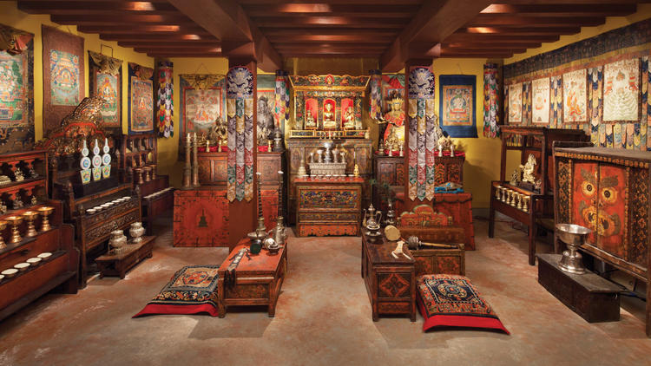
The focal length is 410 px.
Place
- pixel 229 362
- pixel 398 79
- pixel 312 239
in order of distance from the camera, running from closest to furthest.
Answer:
pixel 229 362, pixel 312 239, pixel 398 79

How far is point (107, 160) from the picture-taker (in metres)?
7.10

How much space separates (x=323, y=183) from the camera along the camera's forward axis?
27.7 feet

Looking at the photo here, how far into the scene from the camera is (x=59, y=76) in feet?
21.6

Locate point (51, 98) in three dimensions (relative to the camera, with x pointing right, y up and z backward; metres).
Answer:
(-4.27, 1.32, -6.41)

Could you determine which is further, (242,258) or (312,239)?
(312,239)

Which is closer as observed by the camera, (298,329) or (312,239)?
(298,329)

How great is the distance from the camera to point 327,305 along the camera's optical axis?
5.09 meters

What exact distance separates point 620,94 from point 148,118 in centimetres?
922

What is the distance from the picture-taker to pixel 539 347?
407cm

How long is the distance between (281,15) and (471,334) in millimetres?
4826

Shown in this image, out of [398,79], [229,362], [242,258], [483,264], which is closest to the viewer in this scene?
[229,362]

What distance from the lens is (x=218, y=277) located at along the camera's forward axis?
4.86m

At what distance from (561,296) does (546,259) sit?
543 mm

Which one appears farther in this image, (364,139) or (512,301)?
(364,139)

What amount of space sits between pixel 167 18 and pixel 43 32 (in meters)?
1.86

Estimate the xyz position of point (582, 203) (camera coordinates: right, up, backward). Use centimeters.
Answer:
(348, -28, -556)

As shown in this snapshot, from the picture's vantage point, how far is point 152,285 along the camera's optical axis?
18.9ft

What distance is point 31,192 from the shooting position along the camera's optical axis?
5422 mm

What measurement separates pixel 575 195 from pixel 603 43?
9.10ft

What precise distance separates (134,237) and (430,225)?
478 centimetres

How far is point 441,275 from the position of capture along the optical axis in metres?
5.14

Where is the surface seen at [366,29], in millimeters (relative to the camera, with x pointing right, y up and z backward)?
(698, 2609, -6961)
